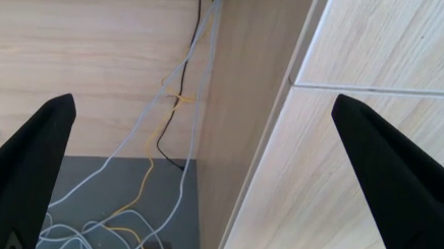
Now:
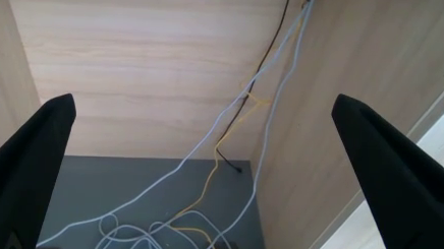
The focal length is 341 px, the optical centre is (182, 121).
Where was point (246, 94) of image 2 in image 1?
[178, 90]
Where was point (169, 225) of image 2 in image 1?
[103, 224]
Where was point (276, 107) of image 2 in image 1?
[207, 104]
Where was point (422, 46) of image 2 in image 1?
[273, 38]
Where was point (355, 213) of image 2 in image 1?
[242, 213]
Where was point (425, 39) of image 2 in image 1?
[275, 30]
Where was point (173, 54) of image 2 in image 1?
[95, 50]
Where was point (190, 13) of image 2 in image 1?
[104, 8]
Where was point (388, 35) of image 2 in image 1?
[258, 27]
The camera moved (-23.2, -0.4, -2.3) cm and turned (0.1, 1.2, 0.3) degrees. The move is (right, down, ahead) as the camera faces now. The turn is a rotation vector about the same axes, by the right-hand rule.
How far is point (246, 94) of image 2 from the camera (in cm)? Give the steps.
Match in image 1: (178, 90)
Lens distortion: small
With the camera's turn undone = (178, 90) rotated by (-0.1, -1.2, -0.3) degrees = (171, 91)
Shift in x = 171 - 246 = -75 px
Pixels from centre = 171 - 182 = -11 px
Depth = (focal length * move right - pixels from centre * move ahead) / shift = (341 * (-23.2) - (-11) * (-2.3)) / (-75) = (-7911.2 - 25.3) / (-75) = -7936.5 / (-75) = 105.8 cm
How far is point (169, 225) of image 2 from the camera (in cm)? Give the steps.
Match in image 1: (103, 224)
Lens distortion: small
With the camera's turn undone = (103, 224) rotated by (-0.1, -1.2, -0.3) degrees = (96, 226)
Shift in x = 96 - 169 = -73 px
Pixels from centre = 96 - 182 = -86 px
Depth = (focal length * move right - pixels from centre * move ahead) / shift = (341 * (-23.2) - (-86) * (-2.3)) / (-73) = (-7911.2 - 197.8) / (-73) = -8109 / (-73) = 111.1 cm
